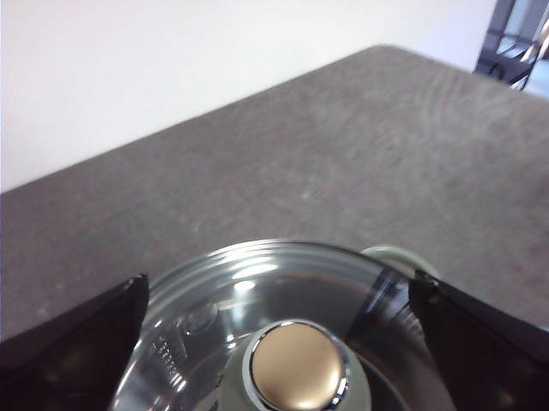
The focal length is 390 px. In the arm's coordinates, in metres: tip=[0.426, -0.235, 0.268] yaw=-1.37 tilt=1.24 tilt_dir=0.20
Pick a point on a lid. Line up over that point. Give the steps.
Lid: at (214, 306)
Going straight down, the gripper lands at: (283, 376)
Offset right in the picture ≈ -0.049 m
Offset up in the picture ≈ 0.086 m
Picture right, in the arm's axes = (cos(yaw), sin(yaw)) = (cos(-1.37), sin(-1.37)) = (0.199, -0.980)
Picture up, in the arm's axes = (-sin(yaw), cos(yaw)) = (0.980, 0.199)
Move = offset right * picture right + offset up * picture up = -0.049 * (0.199, -0.980) + 0.086 * (0.980, 0.199) = (0.075, 0.065) m
New position = tip + move = (0.426, -0.235) + (0.075, 0.065) = (0.501, -0.170) m
Distance to move = sqrt(0.075^2 + 0.065^2) = 0.099 m
Lined up before moving (within 0.02 m)? 0.099 >= 0.02, so no
